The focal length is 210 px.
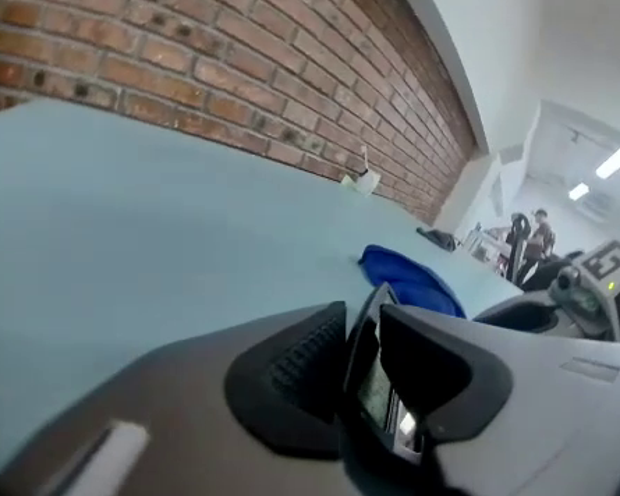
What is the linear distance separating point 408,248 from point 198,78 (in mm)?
602

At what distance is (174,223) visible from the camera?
0.677 feet

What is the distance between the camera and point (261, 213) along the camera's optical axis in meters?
0.30

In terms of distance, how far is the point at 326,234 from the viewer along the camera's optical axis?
0.34 metres

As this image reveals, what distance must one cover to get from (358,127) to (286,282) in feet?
2.08

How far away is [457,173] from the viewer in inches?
51.33

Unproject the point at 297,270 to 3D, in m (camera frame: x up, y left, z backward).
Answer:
(-0.025, 0.014, -0.239)

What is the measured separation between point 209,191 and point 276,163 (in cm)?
32.5

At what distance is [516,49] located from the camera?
18.77 inches

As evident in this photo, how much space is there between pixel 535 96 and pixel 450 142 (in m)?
1.18

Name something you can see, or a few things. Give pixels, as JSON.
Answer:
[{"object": "calculator", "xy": [372, 385]}]

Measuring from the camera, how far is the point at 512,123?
94.8cm

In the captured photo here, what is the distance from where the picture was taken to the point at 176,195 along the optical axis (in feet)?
0.79

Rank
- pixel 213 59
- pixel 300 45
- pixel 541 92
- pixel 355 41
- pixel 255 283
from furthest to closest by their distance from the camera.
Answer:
pixel 541 92
pixel 355 41
pixel 300 45
pixel 213 59
pixel 255 283

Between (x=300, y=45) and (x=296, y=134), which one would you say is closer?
(x=300, y=45)

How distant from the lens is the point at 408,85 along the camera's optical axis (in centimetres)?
60.1

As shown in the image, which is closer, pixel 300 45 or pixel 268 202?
pixel 268 202

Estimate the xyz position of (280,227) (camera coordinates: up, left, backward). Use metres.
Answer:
(0.027, 0.041, -0.297)
